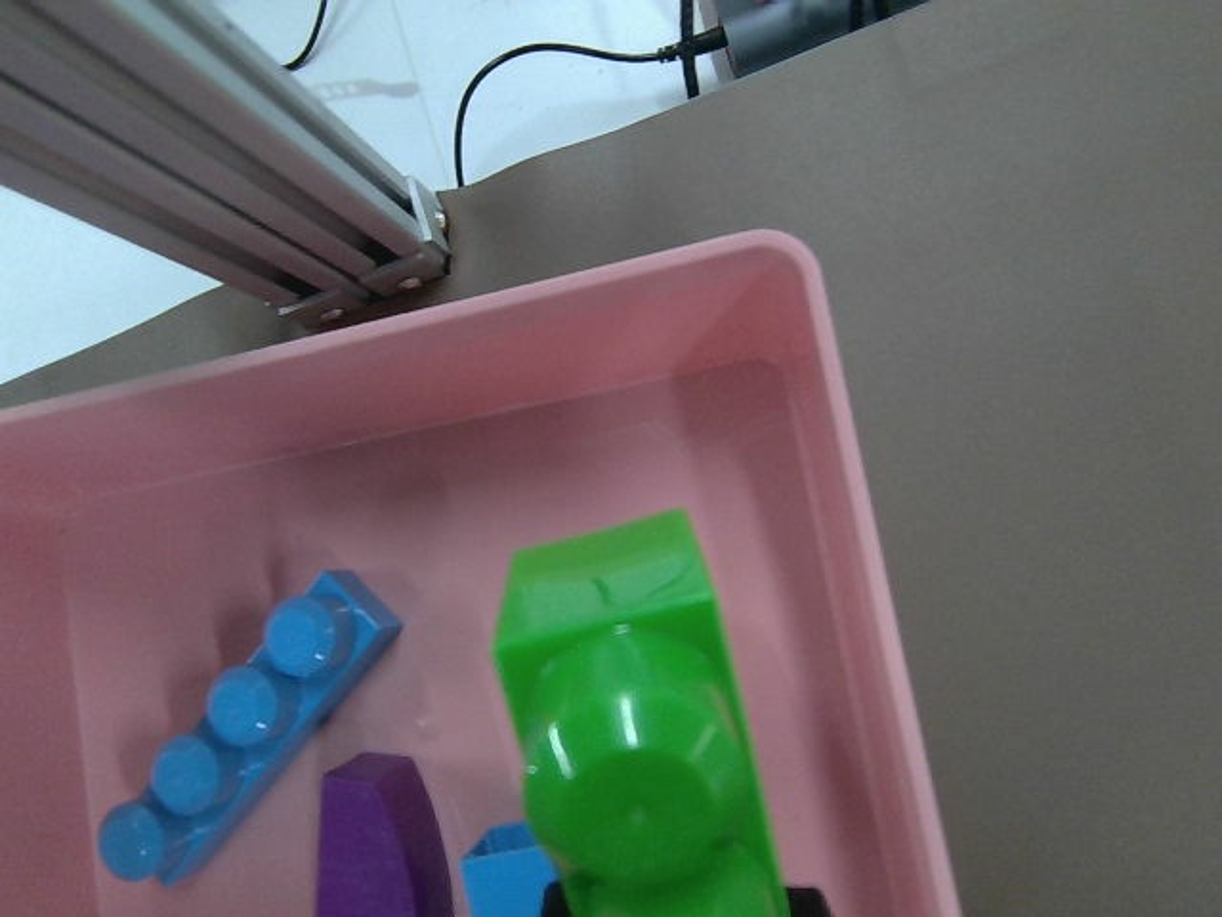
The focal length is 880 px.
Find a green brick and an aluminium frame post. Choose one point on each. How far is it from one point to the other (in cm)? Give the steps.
Green brick: at (631, 746), depth ≈ 10.9 cm
Aluminium frame post: at (231, 172), depth ≈ 23.5 cm
Gap in the image plane ≈ 15.2 cm
Depth gap = 23.5 - 10.9 = 12.6 cm
Total distance = sqrt(gap in the image plane^2 + depth gap^2) = sqrt(15.2^2 + 12.6^2) = 19.7 cm
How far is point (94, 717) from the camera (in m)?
0.349
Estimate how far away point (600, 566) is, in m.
0.136
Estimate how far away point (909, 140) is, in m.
0.307
